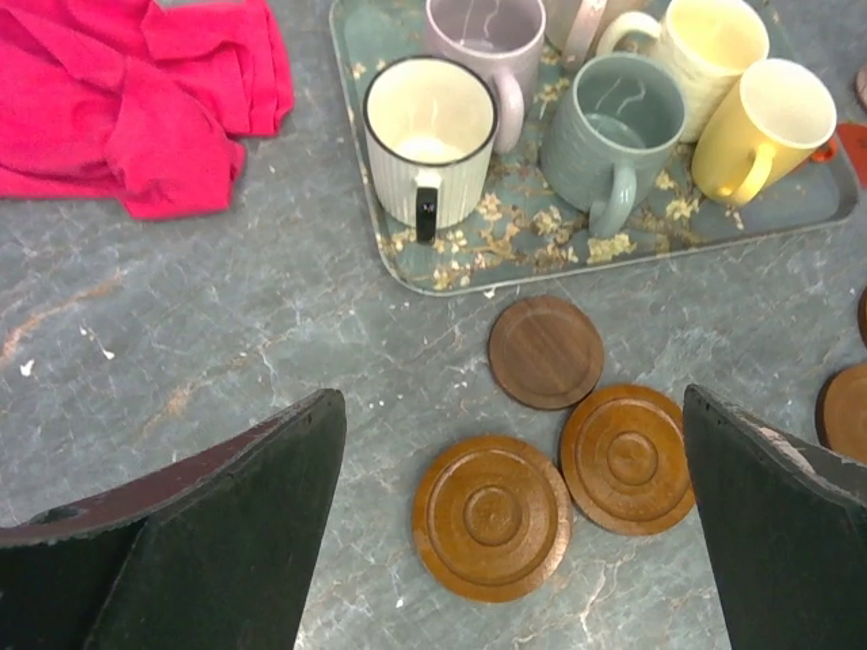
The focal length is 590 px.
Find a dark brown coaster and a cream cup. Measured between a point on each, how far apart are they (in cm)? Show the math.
Dark brown coaster: at (545, 352), depth ~ 44.6 cm
Cream cup: at (430, 136), depth ~ 43.4 cm
Offset in the image plane ~ 18.3 cm
Depth offset = 44.6 - 43.4 = 1.2 cm
Distance = sqrt(offset in the image plane**2 + depth offset**2) = sqrt(18.3**2 + 1.2**2) = 18.3 cm
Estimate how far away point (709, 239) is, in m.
0.51
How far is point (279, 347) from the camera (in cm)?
41.6
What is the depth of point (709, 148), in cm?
47.8
